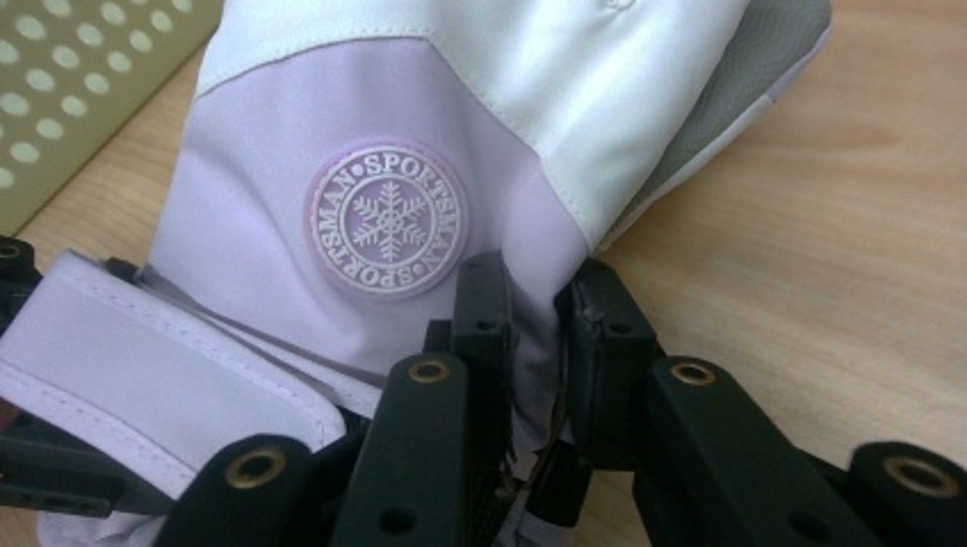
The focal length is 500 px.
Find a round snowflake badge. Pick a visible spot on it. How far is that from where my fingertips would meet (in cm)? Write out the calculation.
Where the fingertips would meet: pixel (521, 302), depth: about 11.2 cm
Round snowflake badge: pixel (388, 219), depth: about 9.0 cm
Ahead = object depth - fingertip depth = 9.0 - 11.2 = -2.2 cm
Right of the fingertips: about -2.6 cm
Down from the fingertips: about -1.6 cm
Straight-line distance = sqrt(ahead^2 + right^2 + down^2) = sqrt((-2.2)^2 + (-2.6)^2 + (-1.6)^2) = 3.8 cm
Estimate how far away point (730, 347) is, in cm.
13.1
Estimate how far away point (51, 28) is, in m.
0.21
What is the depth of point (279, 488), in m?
0.05
